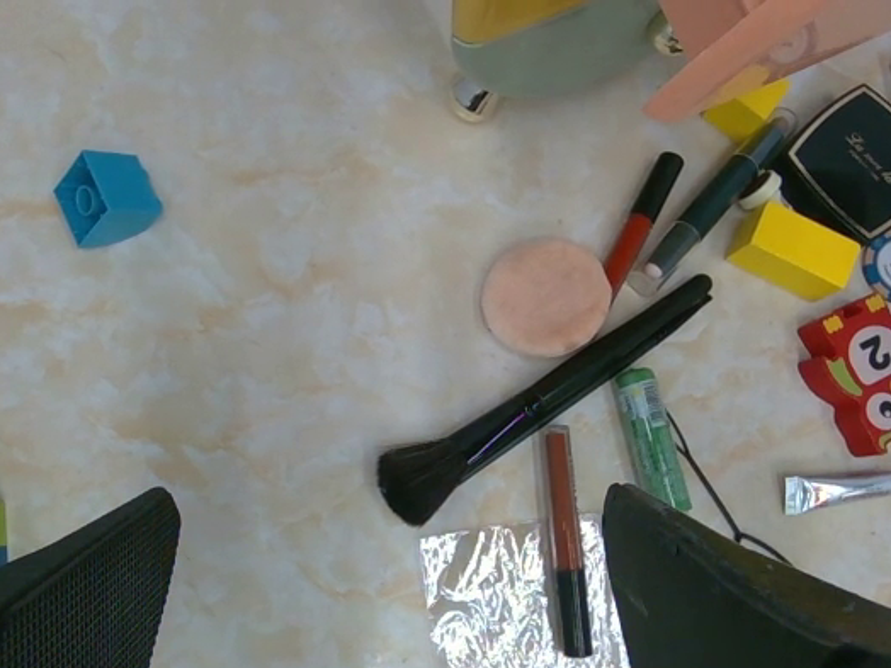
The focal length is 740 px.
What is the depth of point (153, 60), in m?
0.364
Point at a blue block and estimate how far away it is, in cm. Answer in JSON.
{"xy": [109, 203], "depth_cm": 31.8}
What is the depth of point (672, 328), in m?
0.353
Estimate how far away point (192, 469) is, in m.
0.335
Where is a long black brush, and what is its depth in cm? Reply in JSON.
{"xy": [424, 468], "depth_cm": 32.8}
